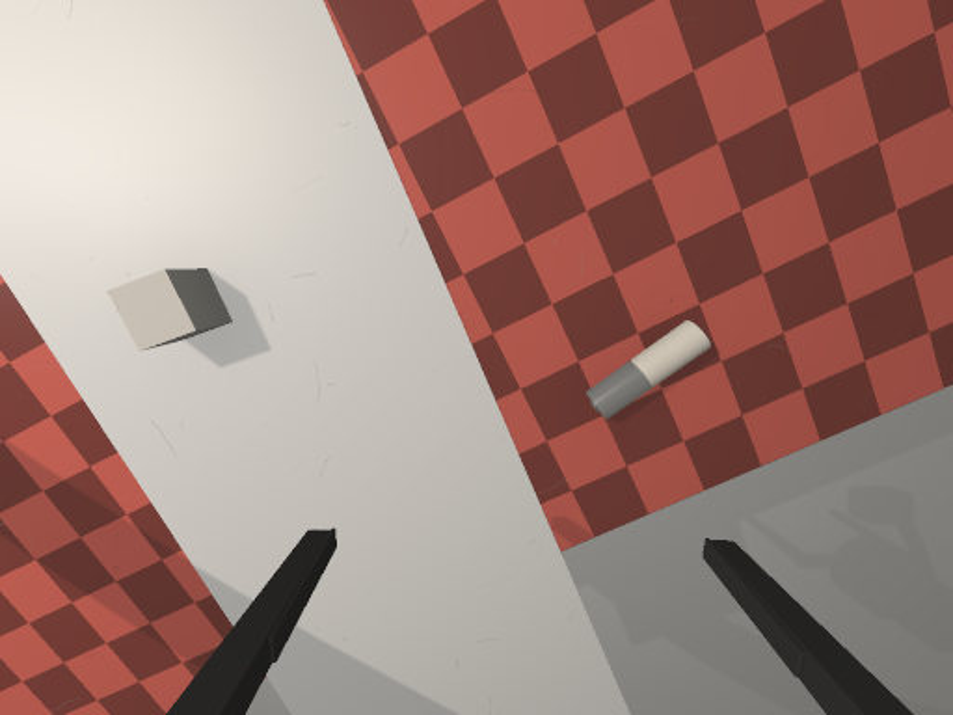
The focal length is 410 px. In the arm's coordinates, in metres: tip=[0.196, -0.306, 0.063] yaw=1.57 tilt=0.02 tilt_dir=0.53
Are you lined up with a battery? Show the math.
Battery: pixel (648, 369)
Going straight down, the gripper lands at: (499, 410)
Offset right in the image ≈ 0.076 m
Offset up in the image ≈ 0.030 m
Image right, in the arm's axes = (cos(yaw), sin(yaw)) = (cos(1.57), sin(1.57)) = (0.001, 1.000)
Image up, in the arm's axes = (-sin(yaw), cos(yaw)) = (-1.000, 0.001)
Move = offset right · image right + offset up · image up = 0.076 · (0.001, 1.000) + 0.030 · (-1.000, 0.001) = (-0.030, 0.076) m
Target = tip + move = (0.196, -0.306) + (-0.030, 0.076) = (0.166, -0.230) m
Distance to move = √((-0.030)² + 0.076²) = 0.082 m
Lined up (within 0.02 m)? 0.082 ≥ 0.02, so no
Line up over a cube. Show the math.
Cube: pixel (170, 306)
Going straight down, the gripper lands at: (499, 410)
Offset right in the image ≈ -0.156 m
Offset up in the image ≈ 0.060 m
Image right, in the arm's axes = (cos(yaw), sin(yaw)) = (cos(1.57), sin(1.57)) = (0.001, 1.000)
Image up, in the arm's axes = (-sin(yaw), cos(yaw)) = (-1.000, 0.001)
Move = offset right · image right + offset up · image up = -0.156 · (0.001, 1.000) + 0.060 · (-1.000, 0.001) = (-0.060, -0.156) m
Target = tip + move = (0.196, -0.306) + (-0.060, -0.156) = (0.136, -0.462) m
Distance to move = √((-0.060)² + (-0.156)²) = 0.167 m
Already lined up (within 0.02 m)? 0.167 ≥ 0.02, so no
